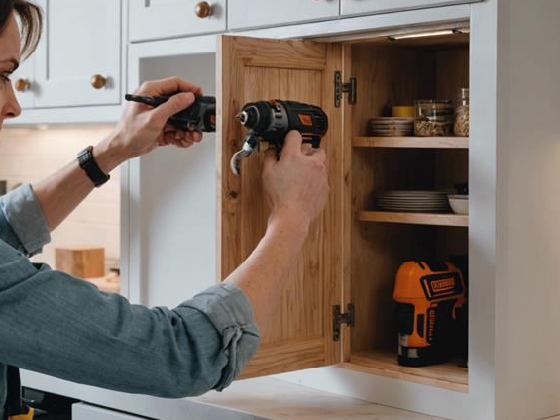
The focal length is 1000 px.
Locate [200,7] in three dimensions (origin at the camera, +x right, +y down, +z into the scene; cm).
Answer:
(-17, -45, 219)

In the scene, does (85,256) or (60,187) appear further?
(85,256)

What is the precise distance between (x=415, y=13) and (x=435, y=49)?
492 millimetres

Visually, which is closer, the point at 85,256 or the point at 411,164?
the point at 411,164

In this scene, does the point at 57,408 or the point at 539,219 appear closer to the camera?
the point at 539,219

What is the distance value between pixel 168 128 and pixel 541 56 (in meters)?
0.71

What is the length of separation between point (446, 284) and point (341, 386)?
0.98ft

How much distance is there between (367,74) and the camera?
213cm

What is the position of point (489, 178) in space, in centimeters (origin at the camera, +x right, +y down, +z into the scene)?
(37, -6, 180)

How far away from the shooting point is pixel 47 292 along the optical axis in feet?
4.10

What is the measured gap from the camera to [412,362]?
2019 millimetres

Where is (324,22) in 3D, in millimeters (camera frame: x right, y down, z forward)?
(89, -374, 1993)

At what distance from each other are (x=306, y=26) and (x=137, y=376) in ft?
3.16

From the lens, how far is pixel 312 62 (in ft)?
6.52

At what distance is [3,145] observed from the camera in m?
3.69

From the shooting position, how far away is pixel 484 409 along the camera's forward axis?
1.83 metres

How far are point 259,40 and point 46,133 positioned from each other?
1890 millimetres

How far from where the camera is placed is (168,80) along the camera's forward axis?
1.87 m

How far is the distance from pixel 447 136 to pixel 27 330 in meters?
1.05

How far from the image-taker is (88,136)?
11.2 ft

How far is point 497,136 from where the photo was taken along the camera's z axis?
179 cm

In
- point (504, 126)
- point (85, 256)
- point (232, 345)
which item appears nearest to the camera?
point (232, 345)

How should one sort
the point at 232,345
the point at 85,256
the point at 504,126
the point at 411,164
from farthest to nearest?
1. the point at 85,256
2. the point at 411,164
3. the point at 504,126
4. the point at 232,345
